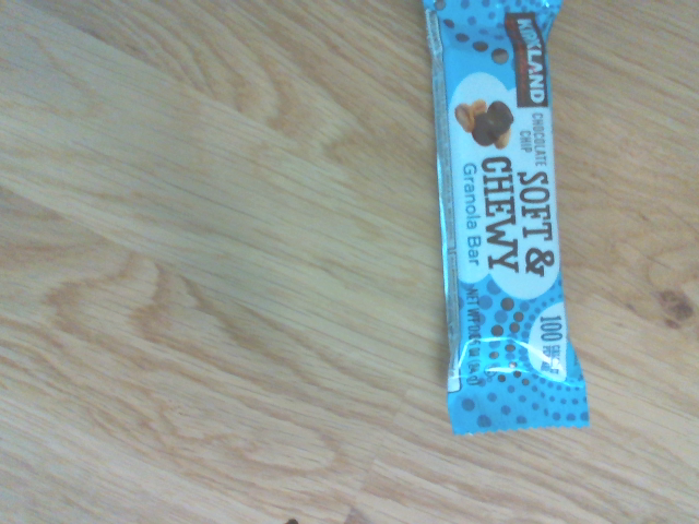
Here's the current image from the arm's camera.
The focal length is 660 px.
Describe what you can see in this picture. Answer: A granola bar in a mostly blue wrapper lies on a light wooden surface with visible grain.
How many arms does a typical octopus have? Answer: Eight arms
the depth at the blue wrapper at (502, 218) (cm)? A rough figure will do. Answer: 19 cm
Along the viewing direction, how far away is point (429, 257) (cm)? A rough figure will do. Answer: 20 cm
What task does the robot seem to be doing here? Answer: It may be about to pick up the snack bar, though no action is clearly under way.
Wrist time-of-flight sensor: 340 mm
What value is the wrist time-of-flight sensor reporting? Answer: The wrist time-of-flight sensor reports 340 mm.
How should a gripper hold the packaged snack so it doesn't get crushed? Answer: Gently, across its narrow width
